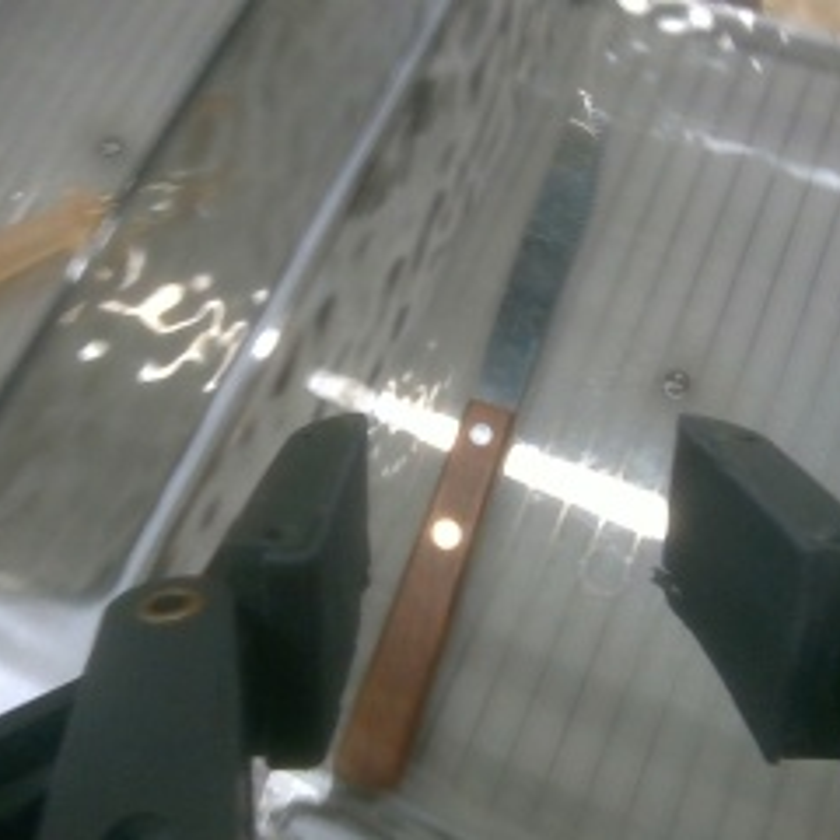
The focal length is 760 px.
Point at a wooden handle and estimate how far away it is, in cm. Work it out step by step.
Position in the image: (376, 743)
Edge pixels: (362, 789), (489, 407)
Size in pixels = √((489 - 362)² + (789 - 407)²) = 403 px
Actual size ≈ 10.2 cm
Distance from the camera = focal length · actual size / size in pixels = 760 · 10.2 / 403 = 19.2 cm
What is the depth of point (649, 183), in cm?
22.9
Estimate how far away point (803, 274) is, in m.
0.218
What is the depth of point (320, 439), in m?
0.098
